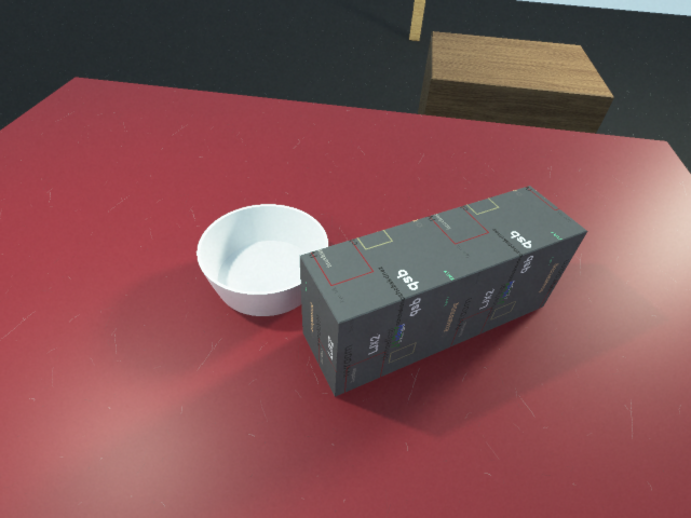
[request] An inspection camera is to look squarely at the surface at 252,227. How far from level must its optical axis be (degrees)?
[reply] roughly 13°
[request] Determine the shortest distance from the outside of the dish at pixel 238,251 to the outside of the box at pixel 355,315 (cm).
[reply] roughly 2.0 cm
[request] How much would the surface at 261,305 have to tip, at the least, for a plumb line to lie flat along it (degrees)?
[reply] roughly 13°
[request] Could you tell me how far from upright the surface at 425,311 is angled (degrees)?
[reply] roughly 0°
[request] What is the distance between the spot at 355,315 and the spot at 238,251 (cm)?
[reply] roughly 22.2 cm
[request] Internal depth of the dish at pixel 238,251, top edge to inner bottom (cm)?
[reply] roughly 4.2 cm
